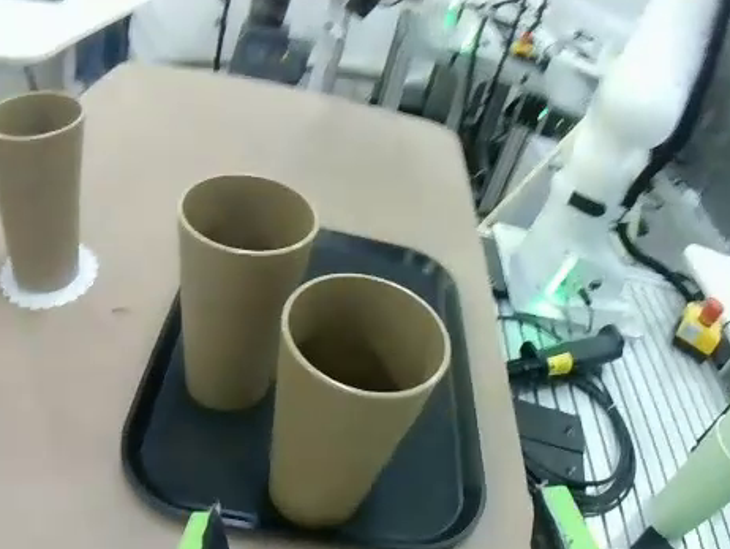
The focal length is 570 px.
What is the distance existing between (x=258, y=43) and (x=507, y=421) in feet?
7.76

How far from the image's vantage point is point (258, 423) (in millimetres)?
387

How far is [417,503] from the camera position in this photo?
1.234 ft

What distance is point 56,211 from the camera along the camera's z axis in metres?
0.41

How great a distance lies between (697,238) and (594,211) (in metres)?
2.64

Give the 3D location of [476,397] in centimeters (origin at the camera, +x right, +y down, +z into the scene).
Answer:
(9.6, 10.5, 47.7)

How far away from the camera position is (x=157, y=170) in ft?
2.12

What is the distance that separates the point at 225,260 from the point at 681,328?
817 mm

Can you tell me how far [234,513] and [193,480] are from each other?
0.04 metres

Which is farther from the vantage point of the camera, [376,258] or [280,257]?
[376,258]

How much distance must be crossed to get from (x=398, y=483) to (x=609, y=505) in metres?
0.34

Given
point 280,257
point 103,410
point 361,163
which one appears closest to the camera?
point 280,257

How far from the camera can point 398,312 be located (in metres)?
0.31

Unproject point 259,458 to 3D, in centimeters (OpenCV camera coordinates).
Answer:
(-7.2, 12.2, 36.8)

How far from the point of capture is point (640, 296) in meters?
0.95

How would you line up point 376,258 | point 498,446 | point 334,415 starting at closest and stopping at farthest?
point 334,415 → point 498,446 → point 376,258

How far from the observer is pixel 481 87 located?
173.4 cm

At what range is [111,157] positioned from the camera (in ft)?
2.12

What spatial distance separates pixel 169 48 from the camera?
309.3cm

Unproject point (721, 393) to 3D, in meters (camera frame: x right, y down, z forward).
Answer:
(0.591, 0.187, 0.810)

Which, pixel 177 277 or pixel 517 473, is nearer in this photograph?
pixel 517 473

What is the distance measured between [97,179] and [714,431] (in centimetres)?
73.2

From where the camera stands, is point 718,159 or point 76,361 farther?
point 718,159
